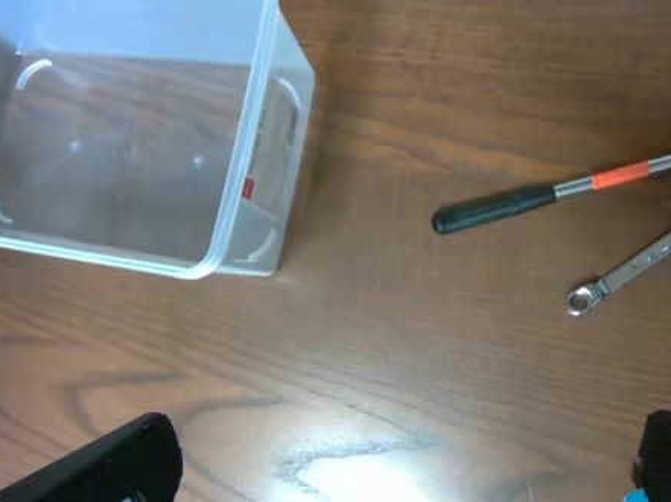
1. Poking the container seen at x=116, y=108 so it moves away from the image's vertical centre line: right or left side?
Right
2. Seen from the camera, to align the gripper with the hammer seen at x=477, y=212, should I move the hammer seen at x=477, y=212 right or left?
Left
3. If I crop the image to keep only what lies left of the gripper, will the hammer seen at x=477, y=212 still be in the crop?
No
